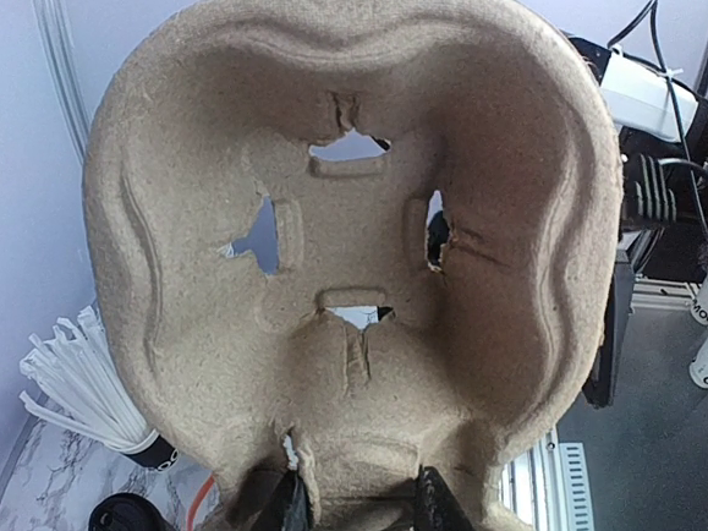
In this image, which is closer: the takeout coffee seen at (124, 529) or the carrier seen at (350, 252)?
the carrier
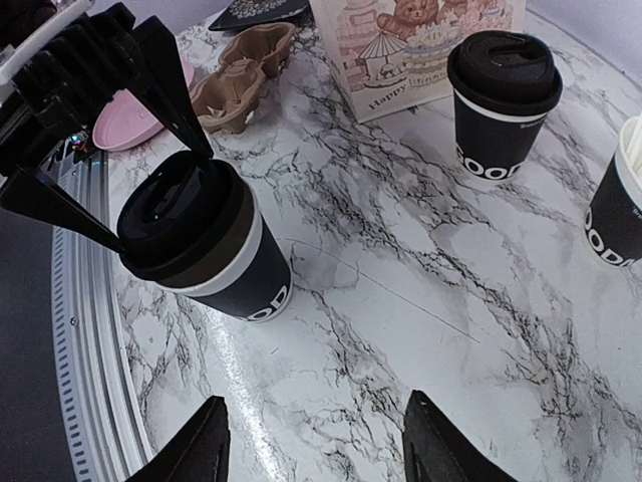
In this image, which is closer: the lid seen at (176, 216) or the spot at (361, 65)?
the lid seen at (176, 216)
